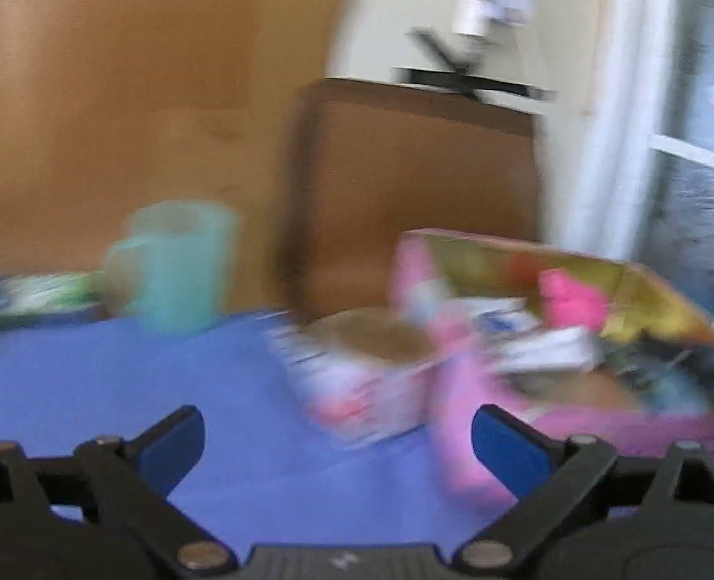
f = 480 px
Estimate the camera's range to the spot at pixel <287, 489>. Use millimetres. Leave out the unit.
246

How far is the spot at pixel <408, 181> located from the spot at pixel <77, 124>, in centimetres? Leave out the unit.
35.2

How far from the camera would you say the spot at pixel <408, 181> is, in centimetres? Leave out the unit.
50.9

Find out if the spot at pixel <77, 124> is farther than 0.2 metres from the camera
yes

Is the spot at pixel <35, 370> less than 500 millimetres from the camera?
yes

